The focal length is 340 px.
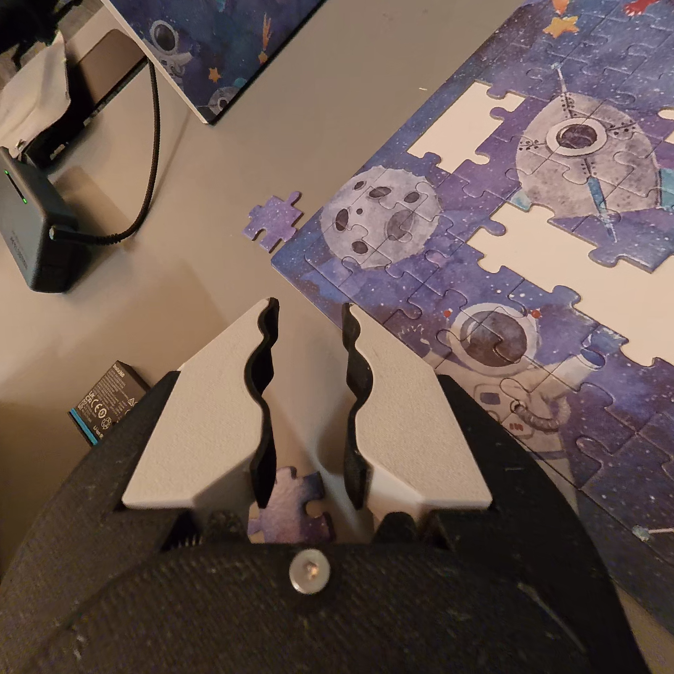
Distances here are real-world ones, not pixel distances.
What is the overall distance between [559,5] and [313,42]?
15.0cm

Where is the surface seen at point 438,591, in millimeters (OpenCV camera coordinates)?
(14, 36, 49)

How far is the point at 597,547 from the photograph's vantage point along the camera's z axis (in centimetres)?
11.5

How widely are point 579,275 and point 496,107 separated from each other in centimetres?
10.2

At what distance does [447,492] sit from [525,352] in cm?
9.4

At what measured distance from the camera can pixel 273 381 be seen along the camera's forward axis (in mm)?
165

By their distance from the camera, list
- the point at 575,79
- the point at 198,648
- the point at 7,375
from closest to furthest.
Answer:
the point at 198,648, the point at 575,79, the point at 7,375

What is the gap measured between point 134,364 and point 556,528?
0.207 m

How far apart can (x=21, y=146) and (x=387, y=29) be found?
315 millimetres

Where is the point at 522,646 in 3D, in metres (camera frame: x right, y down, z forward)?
(0.023, 0.039, 0.044)

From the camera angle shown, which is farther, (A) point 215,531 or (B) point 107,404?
(B) point 107,404

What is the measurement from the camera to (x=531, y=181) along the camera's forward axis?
0.163m

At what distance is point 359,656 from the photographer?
0.138ft

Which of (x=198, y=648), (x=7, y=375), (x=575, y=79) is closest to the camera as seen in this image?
(x=198, y=648)

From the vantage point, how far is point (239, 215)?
209mm

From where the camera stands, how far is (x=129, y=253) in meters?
0.227

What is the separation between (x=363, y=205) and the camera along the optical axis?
0.185m

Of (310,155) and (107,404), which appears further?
(310,155)

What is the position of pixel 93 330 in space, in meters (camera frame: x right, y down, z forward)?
(-0.162, -0.005, 0.212)

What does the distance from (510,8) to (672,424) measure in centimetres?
23.0

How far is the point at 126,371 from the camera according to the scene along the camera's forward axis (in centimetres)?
18.0

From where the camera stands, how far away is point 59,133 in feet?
0.993
